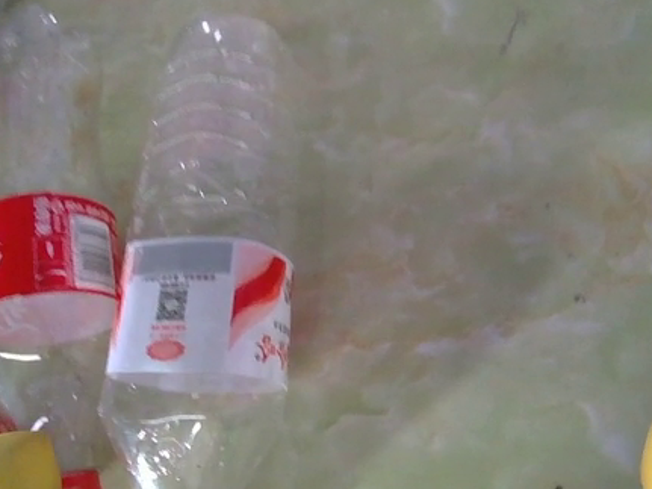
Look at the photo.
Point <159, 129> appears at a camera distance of 24.1 cm.
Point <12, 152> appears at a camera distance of 26.3 cm.
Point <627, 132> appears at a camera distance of 25.0 cm.
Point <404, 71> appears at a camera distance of 28.9 cm.
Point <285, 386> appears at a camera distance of 22.7 cm.
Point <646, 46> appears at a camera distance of 26.1 cm.
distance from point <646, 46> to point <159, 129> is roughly 22.0 cm
